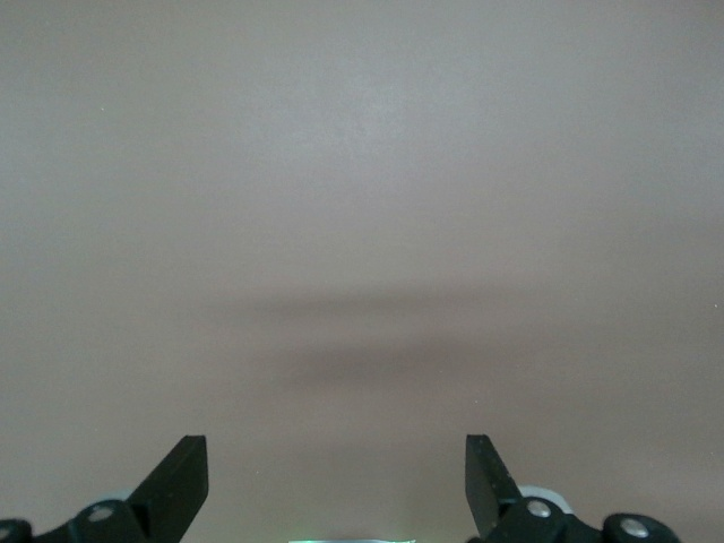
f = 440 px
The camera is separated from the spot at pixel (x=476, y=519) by 13.8 centimeters.
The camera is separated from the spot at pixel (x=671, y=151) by 54.7 centimeters.
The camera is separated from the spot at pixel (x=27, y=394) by 62.3 centimeters.
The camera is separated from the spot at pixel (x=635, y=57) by 52.6 centimeters.
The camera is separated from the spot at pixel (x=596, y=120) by 54.1 centimeters.
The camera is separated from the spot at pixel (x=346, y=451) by 63.7 centimeters.
